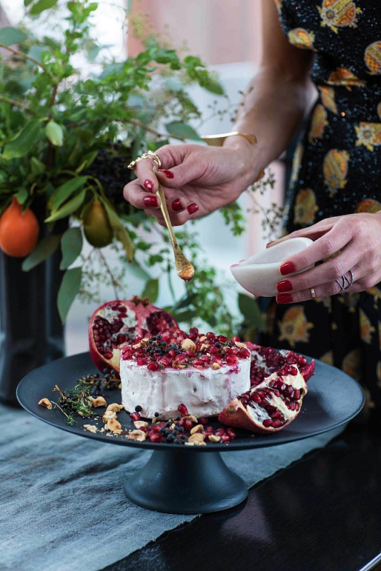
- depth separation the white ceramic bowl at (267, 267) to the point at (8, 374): 23.2 cm
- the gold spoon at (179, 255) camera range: 90.5 cm
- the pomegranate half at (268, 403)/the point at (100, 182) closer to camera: the pomegranate half at (268, 403)
